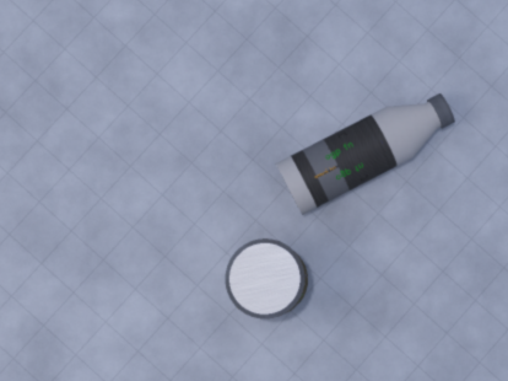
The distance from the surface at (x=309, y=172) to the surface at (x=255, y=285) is 0.129 m.
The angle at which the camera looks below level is 84 deg.
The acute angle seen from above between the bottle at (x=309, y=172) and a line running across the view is 27 deg.
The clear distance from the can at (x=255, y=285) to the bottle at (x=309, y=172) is 0.032 m.
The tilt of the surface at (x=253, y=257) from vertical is 90 deg.
